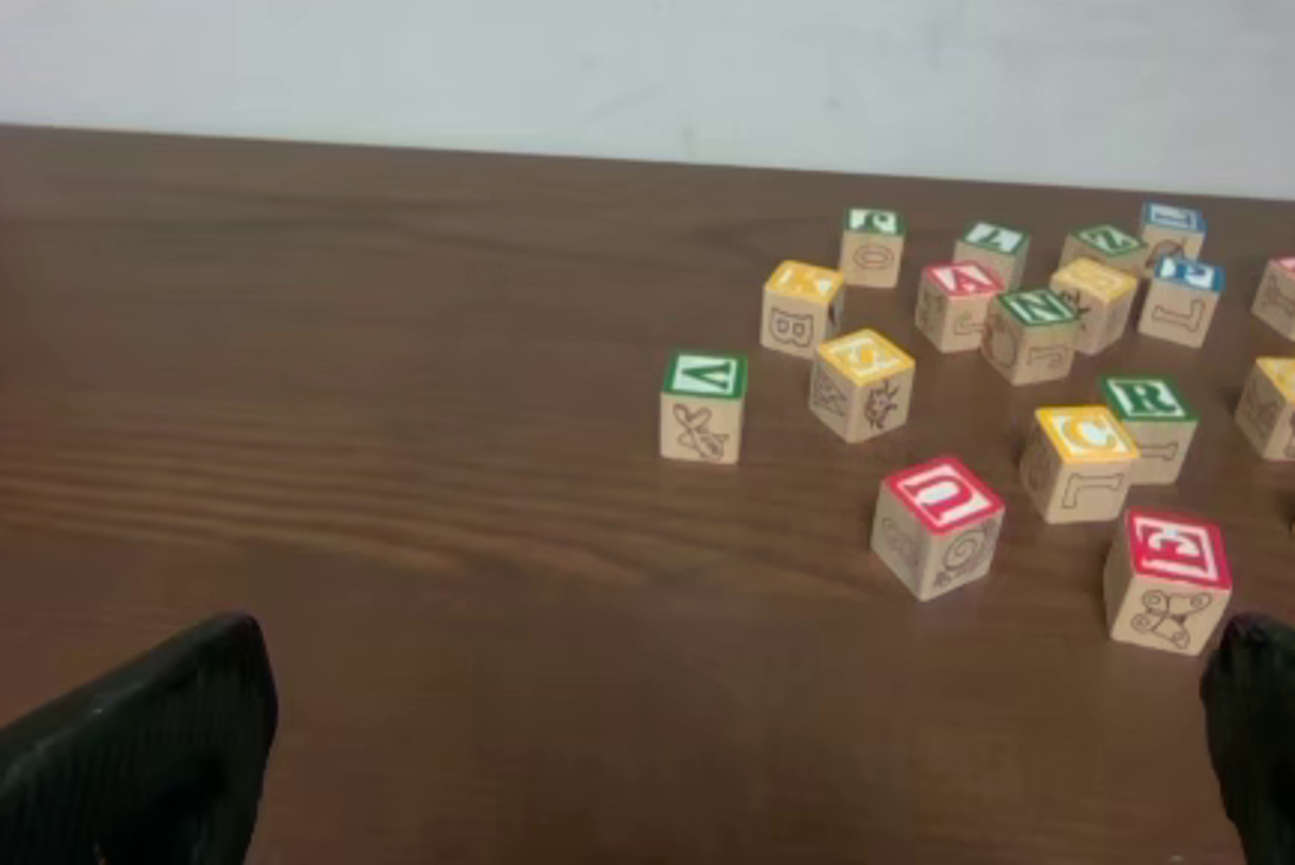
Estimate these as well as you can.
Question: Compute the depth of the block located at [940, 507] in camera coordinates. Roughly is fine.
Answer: 31 cm.

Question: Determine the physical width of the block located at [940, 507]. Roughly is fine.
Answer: 4 cm.

